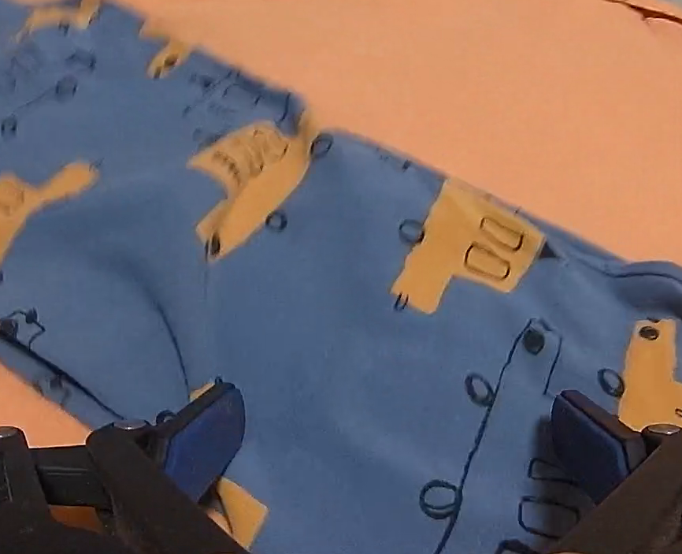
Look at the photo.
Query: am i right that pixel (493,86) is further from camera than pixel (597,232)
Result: yes
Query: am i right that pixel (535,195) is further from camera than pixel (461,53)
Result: no
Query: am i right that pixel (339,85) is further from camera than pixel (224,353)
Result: yes
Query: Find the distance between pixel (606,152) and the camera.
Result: 289 millimetres
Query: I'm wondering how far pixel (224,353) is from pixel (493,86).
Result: 240 millimetres
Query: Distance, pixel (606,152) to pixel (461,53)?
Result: 118 millimetres
